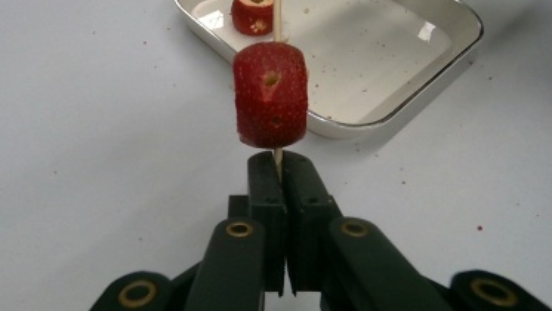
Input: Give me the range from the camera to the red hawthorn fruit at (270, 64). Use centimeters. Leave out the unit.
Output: 8.1
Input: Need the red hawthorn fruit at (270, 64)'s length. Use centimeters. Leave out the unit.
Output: 2.8
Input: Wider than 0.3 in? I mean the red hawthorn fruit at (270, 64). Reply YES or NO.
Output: YES
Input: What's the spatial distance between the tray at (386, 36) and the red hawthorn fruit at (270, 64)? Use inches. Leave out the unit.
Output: 6.4
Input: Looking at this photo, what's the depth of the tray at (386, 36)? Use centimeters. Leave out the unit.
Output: 20.6
